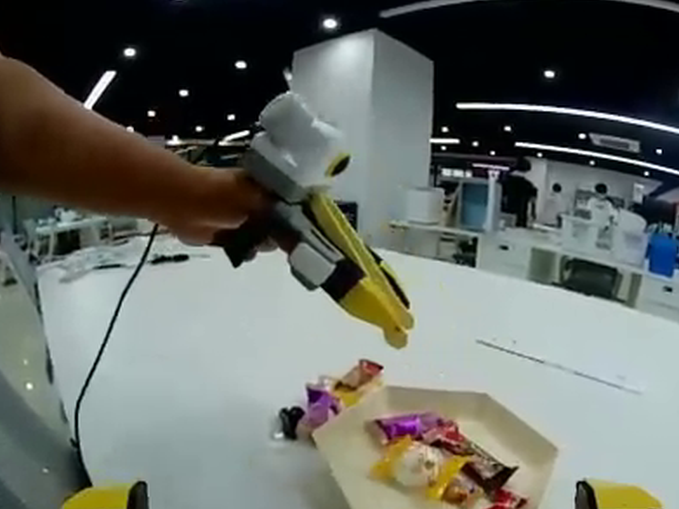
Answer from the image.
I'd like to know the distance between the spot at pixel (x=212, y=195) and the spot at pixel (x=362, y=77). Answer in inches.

It's about 117.3 inches.

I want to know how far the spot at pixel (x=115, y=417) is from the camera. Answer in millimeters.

About 329 millimeters from the camera.

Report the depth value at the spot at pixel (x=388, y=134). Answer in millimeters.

I'd say 3064 millimeters.

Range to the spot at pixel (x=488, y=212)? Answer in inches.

Roughly 93.3 inches from the viewpoint.

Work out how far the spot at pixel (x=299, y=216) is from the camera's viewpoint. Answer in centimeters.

Its depth is about 28.8 centimeters.

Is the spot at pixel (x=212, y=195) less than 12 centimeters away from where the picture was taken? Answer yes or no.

No.

